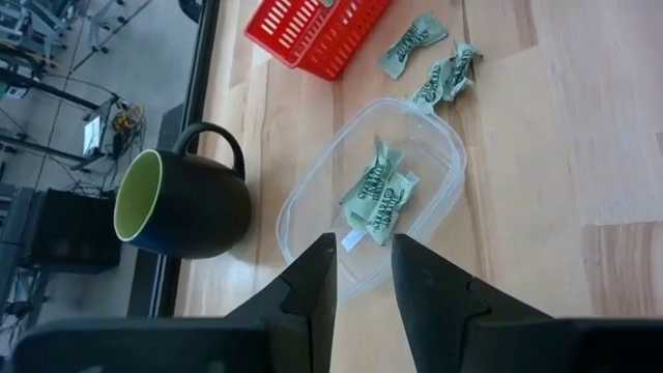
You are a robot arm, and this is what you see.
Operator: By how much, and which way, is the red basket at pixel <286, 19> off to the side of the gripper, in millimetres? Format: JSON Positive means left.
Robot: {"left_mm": 64}
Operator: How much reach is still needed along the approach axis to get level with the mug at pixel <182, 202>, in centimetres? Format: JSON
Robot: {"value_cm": 16.7}
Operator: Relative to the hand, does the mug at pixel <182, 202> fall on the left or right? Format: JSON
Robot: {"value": "left"}
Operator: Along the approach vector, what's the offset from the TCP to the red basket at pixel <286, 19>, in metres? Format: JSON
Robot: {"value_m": 0.310}
